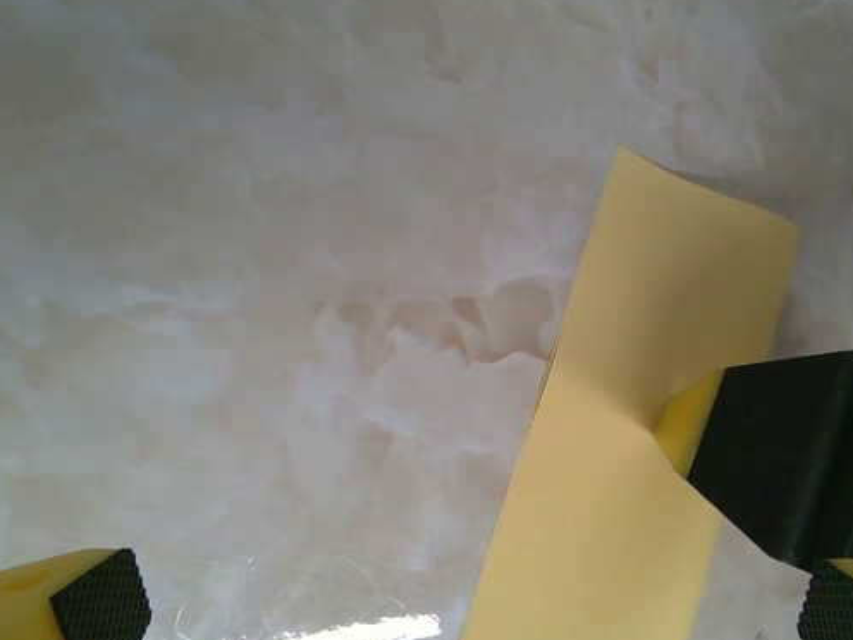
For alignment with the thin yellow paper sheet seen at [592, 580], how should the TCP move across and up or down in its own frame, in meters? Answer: It's 0.044 m right and 0.116 m down.
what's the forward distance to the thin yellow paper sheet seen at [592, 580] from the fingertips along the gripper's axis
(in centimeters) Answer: 11.5 cm more.
